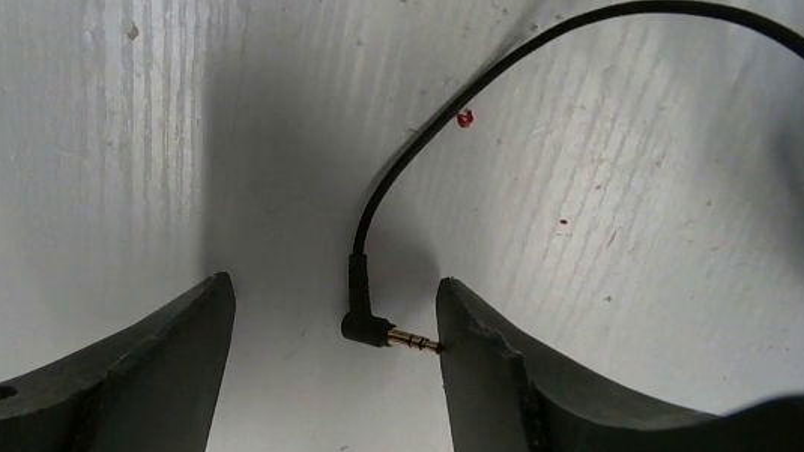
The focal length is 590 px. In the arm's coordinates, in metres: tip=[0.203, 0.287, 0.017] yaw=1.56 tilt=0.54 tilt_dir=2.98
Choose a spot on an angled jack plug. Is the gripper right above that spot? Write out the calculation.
Angled jack plug: pixel (380, 334)
Where the gripper would land: (332, 286)
Error right in the picture ≈ 0.012 m
Error up in the picture ≈ -0.012 m
Picture right, in the arm's axes = (cos(yaw), sin(yaw)) = (cos(1.56), sin(1.56)) = (0.011, 1.000)
Picture up, in the arm's axes = (-sin(yaw), cos(yaw)) = (-1.000, 0.011)
Move = error right × picture right + error up × picture up = 0.012 × (0.011, 1.000) + (-0.012) × (-1.000, 0.011) = (0.012, 0.012) m
New position = tip + move = (0.203, 0.287) + (0.012, 0.012) = (0.215, 0.299) m
Distance to move = √(0.012² + 0.012²) = 0.017 m
Lined up (within 0.02 m)? 0.017 < 0.02, so yes
